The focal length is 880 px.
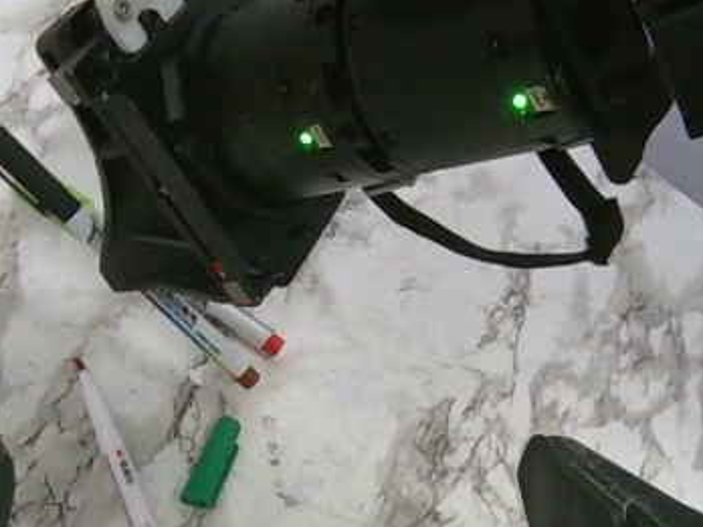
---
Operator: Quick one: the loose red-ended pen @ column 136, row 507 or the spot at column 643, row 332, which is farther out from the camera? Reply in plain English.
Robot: In this photo, of the spot at column 643, row 332 and the loose red-ended pen @ column 136, row 507, the more distant one is the spot at column 643, row 332.
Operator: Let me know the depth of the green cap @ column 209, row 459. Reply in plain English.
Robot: From where the picture was taken, the green cap @ column 209, row 459 is about 346 mm away.
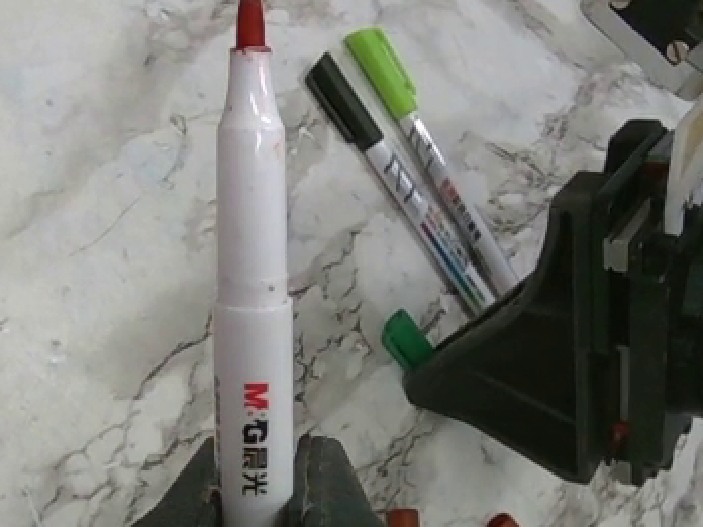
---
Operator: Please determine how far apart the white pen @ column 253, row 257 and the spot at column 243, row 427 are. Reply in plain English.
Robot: Going straight from the white pen @ column 253, row 257 to the spot at column 243, row 427 covers 20 mm.
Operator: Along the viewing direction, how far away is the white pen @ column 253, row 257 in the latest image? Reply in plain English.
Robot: The depth at the white pen @ column 253, row 257 in the latest image is 100 mm.
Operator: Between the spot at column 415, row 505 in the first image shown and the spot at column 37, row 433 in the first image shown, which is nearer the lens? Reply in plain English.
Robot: Of the spot at column 37, row 433 in the first image shown and the spot at column 415, row 505 in the first image shown, the one in front from the camera's view is the spot at column 37, row 433 in the first image shown.
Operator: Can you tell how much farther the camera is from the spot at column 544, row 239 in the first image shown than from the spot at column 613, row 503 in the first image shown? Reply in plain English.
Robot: Subtracting the depth of the spot at column 613, row 503 in the first image shown from that of the spot at column 544, row 239 in the first image shown gives 431 mm.
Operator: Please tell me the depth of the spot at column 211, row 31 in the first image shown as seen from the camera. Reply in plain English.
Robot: Relative to the camera, the spot at column 211, row 31 in the first image shown sits at a depth of 248 mm.
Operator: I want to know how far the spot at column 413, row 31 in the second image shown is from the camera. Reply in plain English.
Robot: Judging by eye, the spot at column 413, row 31 in the second image shown is 421 mm from the camera.
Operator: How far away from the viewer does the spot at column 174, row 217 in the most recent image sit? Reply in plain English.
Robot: Relative to the camera, the spot at column 174, row 217 in the most recent image sits at a depth of 300 mm.
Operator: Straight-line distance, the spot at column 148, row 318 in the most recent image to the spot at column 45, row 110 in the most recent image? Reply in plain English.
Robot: distance from the spot at column 148, row 318 in the most recent image to the spot at column 45, row 110 in the most recent image is roughly 75 mm
